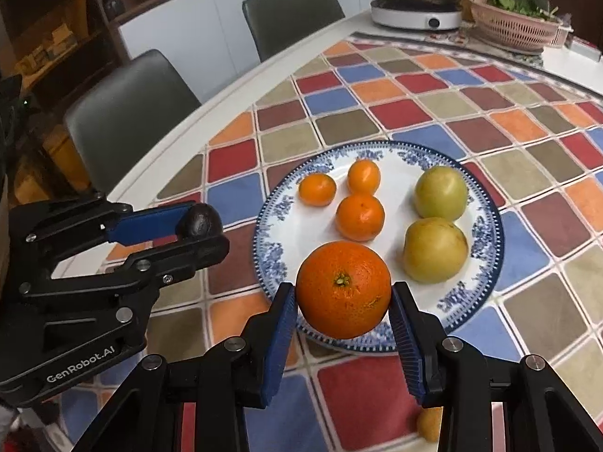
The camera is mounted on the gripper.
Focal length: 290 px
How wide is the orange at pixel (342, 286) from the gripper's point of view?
3.6 centimetres

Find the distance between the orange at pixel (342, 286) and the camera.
10.2 centimetres

